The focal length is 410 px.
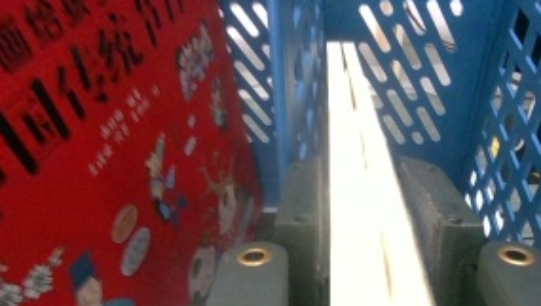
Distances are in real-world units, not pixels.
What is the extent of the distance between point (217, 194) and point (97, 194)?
3.43 inches

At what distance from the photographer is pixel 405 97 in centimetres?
21.9

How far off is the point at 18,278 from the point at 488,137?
0.194m

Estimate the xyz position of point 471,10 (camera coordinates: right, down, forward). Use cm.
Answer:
(9.4, -6.6, 18.3)

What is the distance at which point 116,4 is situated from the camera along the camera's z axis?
12.8 cm

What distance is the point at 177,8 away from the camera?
0.535 ft

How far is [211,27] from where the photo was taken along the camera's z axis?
0.195 m

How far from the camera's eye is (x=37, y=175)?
103 mm

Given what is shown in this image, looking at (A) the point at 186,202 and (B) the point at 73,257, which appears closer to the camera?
(B) the point at 73,257

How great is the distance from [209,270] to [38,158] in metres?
0.112

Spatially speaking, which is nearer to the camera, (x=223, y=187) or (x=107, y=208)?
(x=107, y=208)

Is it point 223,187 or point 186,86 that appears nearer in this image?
point 186,86

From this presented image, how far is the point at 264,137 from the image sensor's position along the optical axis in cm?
25.4

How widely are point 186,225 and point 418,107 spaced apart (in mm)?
137

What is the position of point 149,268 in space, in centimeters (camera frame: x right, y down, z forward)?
(-4.2, 4.0, 14.8)

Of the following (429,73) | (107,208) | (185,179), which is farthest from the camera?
(429,73)

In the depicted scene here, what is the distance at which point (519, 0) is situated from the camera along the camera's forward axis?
15.8 centimetres

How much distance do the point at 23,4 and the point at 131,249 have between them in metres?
0.076

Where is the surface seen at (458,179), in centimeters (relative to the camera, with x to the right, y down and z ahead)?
(11.9, 1.7, 24.8)

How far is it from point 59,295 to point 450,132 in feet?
0.664

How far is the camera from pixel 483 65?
7.71 inches

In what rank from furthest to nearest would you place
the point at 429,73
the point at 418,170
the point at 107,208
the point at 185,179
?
the point at 429,73 > the point at 185,179 > the point at 107,208 > the point at 418,170

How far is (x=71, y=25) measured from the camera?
111 mm
